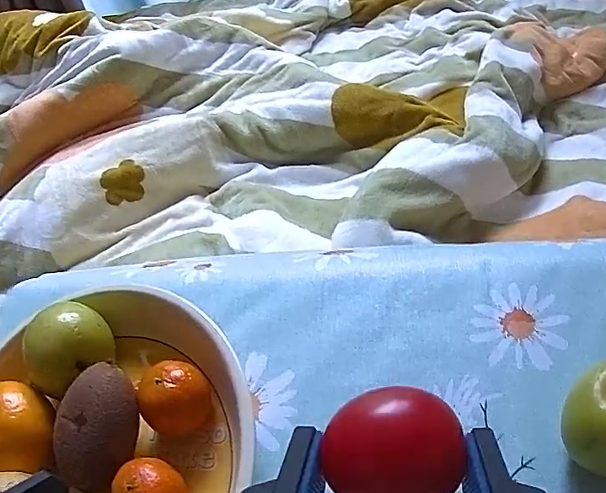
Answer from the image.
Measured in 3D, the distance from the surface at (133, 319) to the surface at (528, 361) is 0.217 m.
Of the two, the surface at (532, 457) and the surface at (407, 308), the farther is the surface at (407, 308).
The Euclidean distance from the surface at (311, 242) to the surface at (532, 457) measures 0.362 m.
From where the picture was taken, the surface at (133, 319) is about 0.285 m away.
